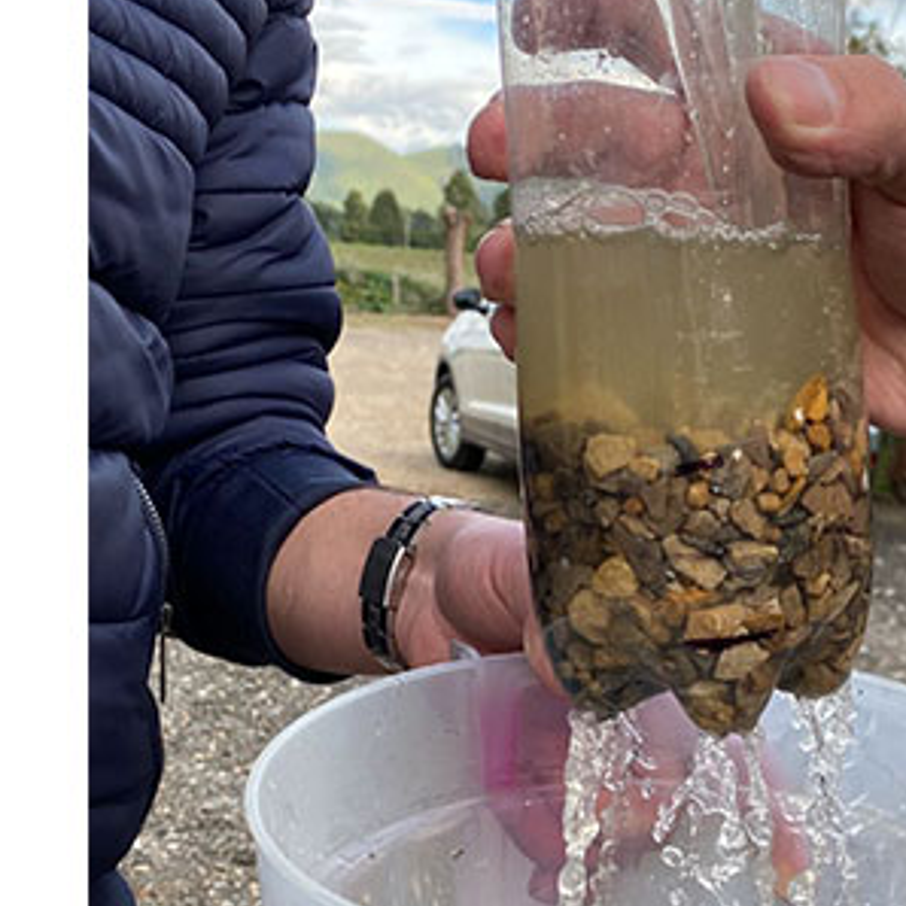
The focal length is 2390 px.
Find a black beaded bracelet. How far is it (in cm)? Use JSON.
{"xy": [390, 579], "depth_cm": 92.1}
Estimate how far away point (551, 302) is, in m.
0.669
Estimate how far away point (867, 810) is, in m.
0.797
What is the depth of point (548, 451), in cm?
67.6
